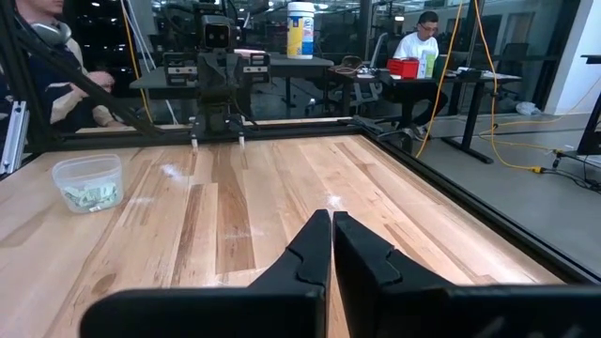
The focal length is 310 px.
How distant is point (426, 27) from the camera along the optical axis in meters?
2.51

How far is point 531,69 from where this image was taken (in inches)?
157.09

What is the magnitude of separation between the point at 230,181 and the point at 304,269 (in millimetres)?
494

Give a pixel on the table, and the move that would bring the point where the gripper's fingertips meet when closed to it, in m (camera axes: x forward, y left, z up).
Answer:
(141, 202), offset (0.352, 0.261, -0.031)

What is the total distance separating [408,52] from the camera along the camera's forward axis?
256.3cm

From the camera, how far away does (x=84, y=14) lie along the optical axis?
299.3 centimetres

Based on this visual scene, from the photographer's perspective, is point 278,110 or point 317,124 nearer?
point 317,124

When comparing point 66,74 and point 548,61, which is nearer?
point 66,74

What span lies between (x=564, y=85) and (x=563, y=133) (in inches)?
27.39

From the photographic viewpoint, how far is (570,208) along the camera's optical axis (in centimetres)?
206.3

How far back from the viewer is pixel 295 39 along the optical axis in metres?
1.27

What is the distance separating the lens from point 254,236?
1.278 feet

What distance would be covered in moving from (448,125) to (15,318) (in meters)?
3.77

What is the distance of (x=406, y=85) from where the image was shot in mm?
2605

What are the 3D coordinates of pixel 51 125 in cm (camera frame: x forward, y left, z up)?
(62.7, 53.1, 9.3)

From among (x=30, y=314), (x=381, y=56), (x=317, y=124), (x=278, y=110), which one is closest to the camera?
(x=30, y=314)

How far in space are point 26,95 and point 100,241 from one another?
0.43 metres

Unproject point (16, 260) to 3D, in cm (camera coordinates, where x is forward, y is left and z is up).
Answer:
(33.8, 32.4, -10.1)
